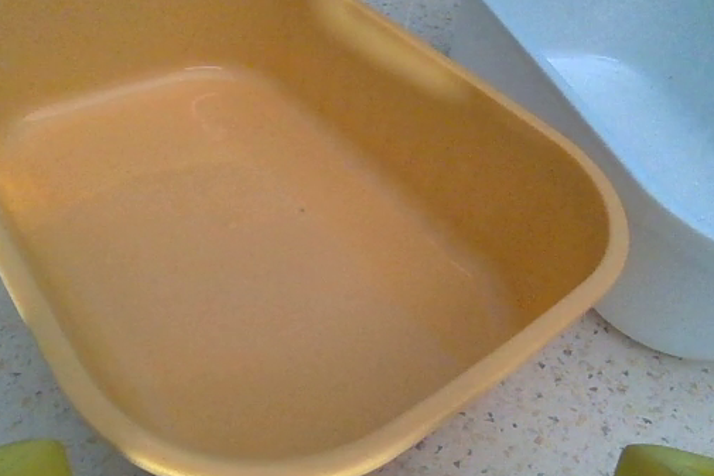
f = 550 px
Query: So, is the white tub located at [638, 52] currently right of my fingers?
Result: yes
Query: Quick question: up or down in the image to get the gripper away from the white tub located at [638, 52]?
Result: down
Query: What horizontal direction, left or right, takes the orange tub located at [277, 236] to the white tub located at [638, 52] in this picture?
Result: right
